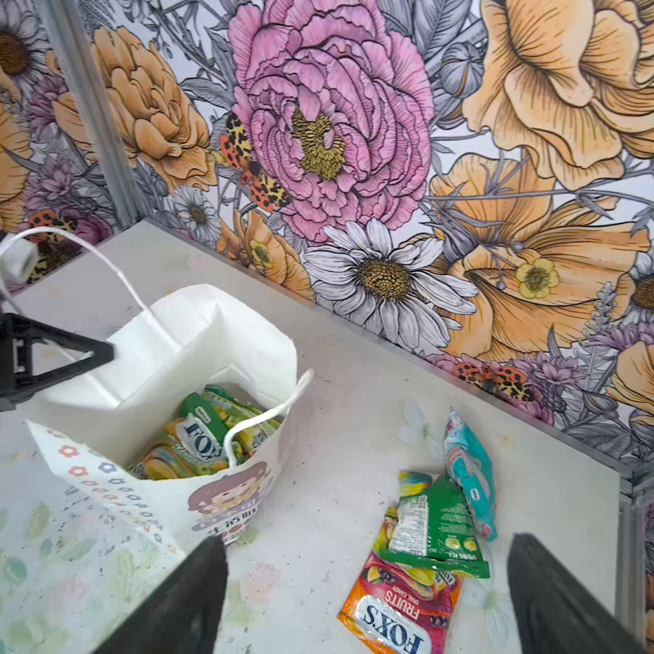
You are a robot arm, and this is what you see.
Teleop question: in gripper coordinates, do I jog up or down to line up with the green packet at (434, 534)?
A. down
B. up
A
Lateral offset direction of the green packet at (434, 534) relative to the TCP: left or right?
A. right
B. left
A
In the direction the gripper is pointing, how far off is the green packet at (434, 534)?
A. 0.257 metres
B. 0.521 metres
A
